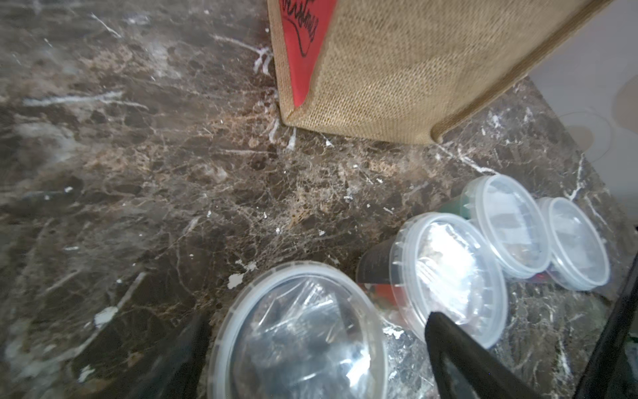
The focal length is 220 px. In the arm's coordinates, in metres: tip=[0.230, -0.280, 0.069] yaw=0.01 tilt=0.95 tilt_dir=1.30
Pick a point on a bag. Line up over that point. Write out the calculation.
Bag: at (386, 69)
Going straight down, the gripper lands at: (316, 325)
Error right in the picture ≈ 0.042 m
Error up in the picture ≈ 0.142 m
Picture right, in the arm's axes = (cos(yaw), sin(yaw)) = (cos(0.01), sin(0.01)) = (1.000, 0.010)
Picture up, in the arm's axes = (-sin(yaw), cos(yaw)) = (-0.010, 1.000)
Move = error right × picture right + error up × picture up = 0.042 × (1.000, 0.010) + 0.142 × (-0.010, 1.000) = (0.041, 0.142) m
Target = tip + move = (0.230, -0.280) + (0.041, 0.142) = (0.271, -0.138) m
Length of the move = √(0.041² + 0.142²) = 0.148 m
Lined up to begin with (within 0.02 m)? 0.148 ≥ 0.02, so no
